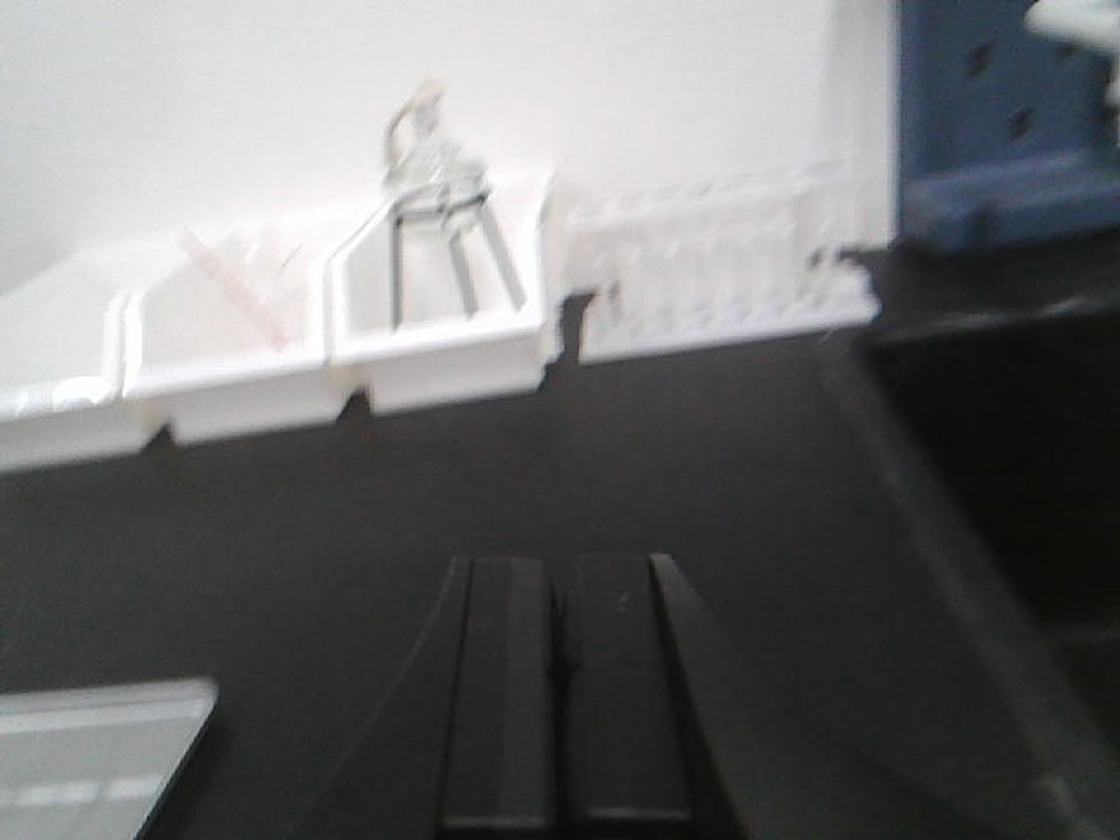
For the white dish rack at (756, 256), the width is 5.1in.
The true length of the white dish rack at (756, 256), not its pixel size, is 9.3in.
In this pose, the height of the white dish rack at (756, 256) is 3.8in.
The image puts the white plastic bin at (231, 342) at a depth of 29.4in.
